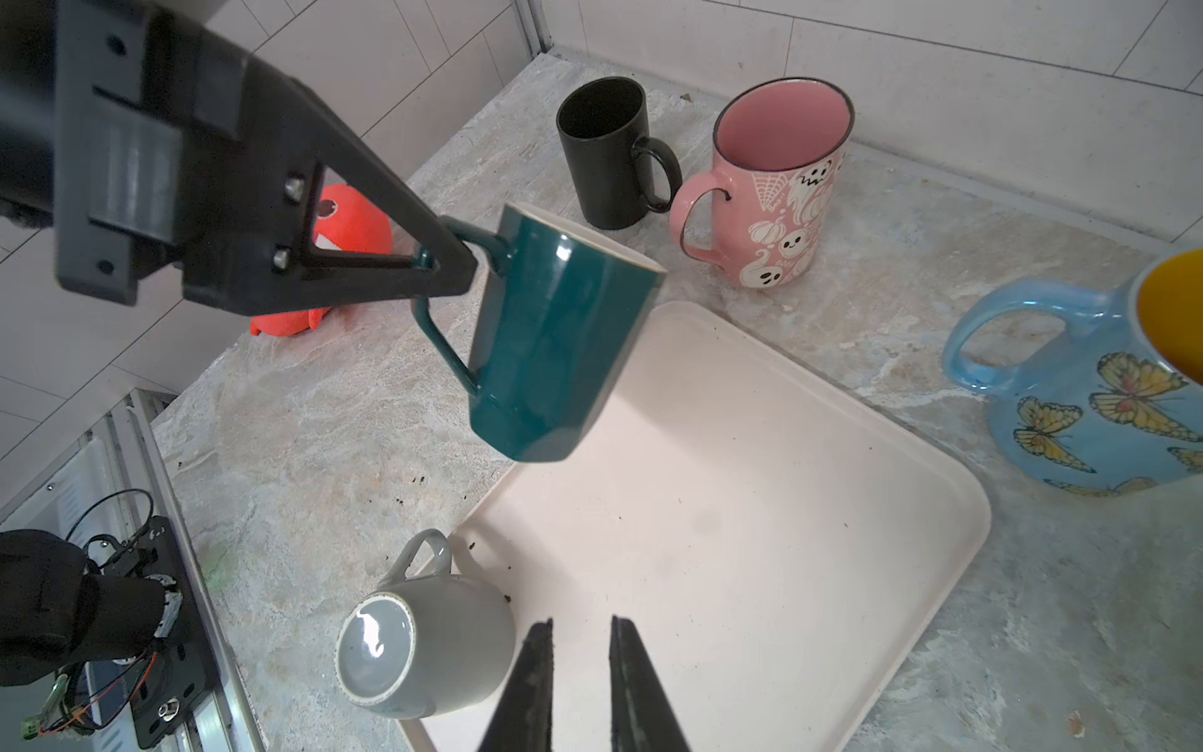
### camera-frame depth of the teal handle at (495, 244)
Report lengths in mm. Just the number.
188

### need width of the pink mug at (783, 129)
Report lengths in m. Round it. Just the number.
0.08

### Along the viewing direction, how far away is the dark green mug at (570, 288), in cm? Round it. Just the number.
18

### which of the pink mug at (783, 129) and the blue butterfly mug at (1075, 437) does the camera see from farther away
pink mug

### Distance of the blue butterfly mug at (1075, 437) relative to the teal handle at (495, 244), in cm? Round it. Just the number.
32

